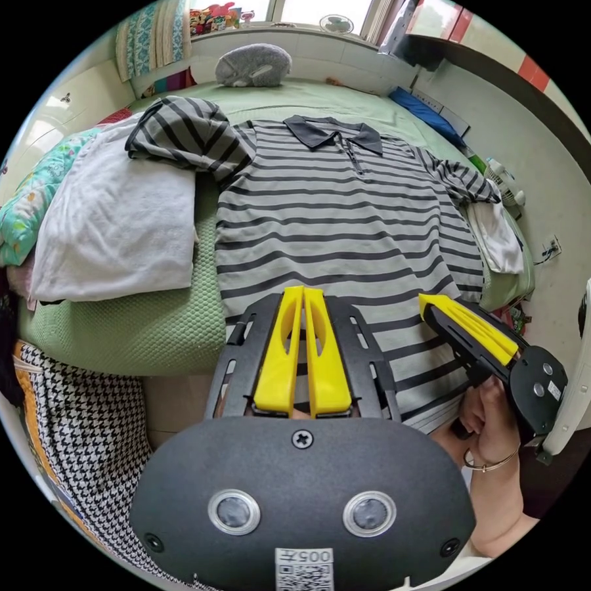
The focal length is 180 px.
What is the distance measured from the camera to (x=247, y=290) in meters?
0.21

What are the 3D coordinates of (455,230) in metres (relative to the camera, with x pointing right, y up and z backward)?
(0.334, 0.140, -0.283)

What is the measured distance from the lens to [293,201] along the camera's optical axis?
268 mm

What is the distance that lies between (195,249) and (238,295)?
0.317 feet

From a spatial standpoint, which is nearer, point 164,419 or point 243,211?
point 243,211

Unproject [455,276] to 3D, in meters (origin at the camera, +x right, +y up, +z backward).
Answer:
(0.284, 0.036, -0.252)

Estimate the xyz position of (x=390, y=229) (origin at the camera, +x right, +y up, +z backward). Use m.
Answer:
(0.154, 0.109, -0.265)

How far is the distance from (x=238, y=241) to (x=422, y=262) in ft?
0.91

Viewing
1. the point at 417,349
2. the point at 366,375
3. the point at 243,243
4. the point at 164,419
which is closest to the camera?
the point at 366,375

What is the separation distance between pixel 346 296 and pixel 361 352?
0.491ft

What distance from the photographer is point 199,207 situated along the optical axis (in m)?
0.24

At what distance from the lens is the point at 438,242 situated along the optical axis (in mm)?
254

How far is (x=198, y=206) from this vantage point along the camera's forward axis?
244 mm

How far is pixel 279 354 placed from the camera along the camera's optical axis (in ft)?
0.26

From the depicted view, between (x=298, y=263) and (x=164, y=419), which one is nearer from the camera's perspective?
(x=298, y=263)

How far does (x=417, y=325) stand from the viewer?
20.2 centimetres

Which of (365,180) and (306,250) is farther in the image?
(365,180)

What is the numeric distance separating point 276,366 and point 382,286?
7.94 inches

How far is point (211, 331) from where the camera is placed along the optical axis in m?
0.21

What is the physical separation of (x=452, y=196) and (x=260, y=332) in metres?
0.52

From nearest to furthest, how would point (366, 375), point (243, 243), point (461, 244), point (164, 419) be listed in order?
point (366, 375)
point (243, 243)
point (461, 244)
point (164, 419)

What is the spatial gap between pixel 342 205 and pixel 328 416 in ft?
0.97

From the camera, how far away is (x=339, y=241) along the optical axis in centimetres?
25.0
